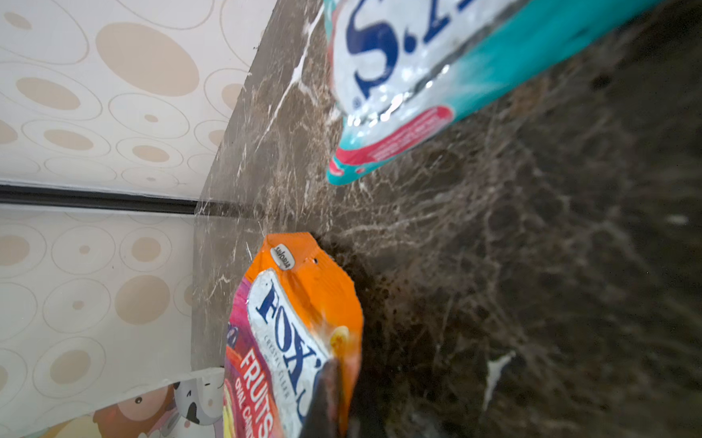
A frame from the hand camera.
**Question:** Which is nearer to the camera, would you say: the point at (x=242, y=57) or the point at (x=435, y=193)?
**Answer:** the point at (x=435, y=193)

**Question:** Which is nearer to the camera, would you say: the point at (x=476, y=382) or the point at (x=183, y=394)?
**Answer:** the point at (x=476, y=382)

**Question:** Which is nearer to the camera, would you say: the point at (x=428, y=383) or the point at (x=353, y=84)?
**Answer:** the point at (x=353, y=84)

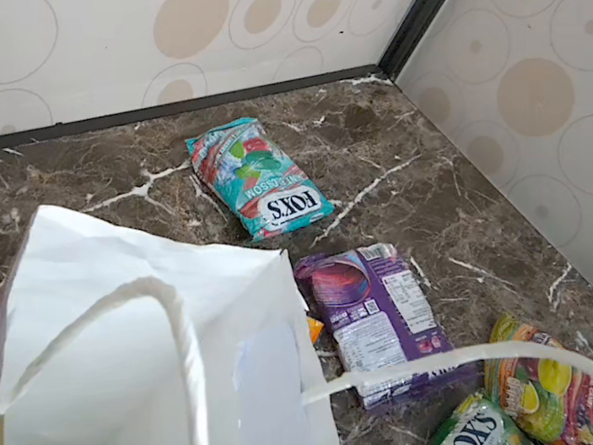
**Question:** Which is nearer to the camera, would you say: the point at (x=486, y=92) or the point at (x=226, y=238)?
**Answer:** the point at (x=226, y=238)

**Question:** Which is nearer to the camera, would you say: the point at (x=413, y=415) or the point at (x=386, y=60)?
**Answer:** the point at (x=413, y=415)

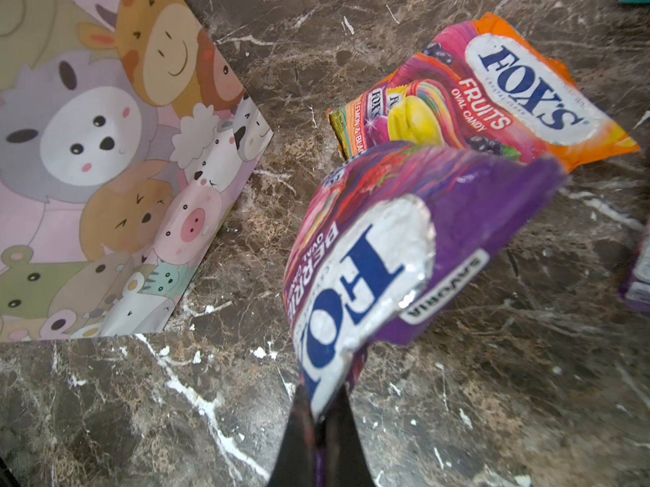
**Question:** Which is nearer to the camera, would you say: the point at (x=372, y=248) or the point at (x=633, y=300)?
**Answer:** the point at (x=372, y=248)

**Question:** Which is nearer to the camera, would you say: the point at (x=211, y=169) or the point at (x=603, y=343)?
**Answer:** the point at (x=603, y=343)

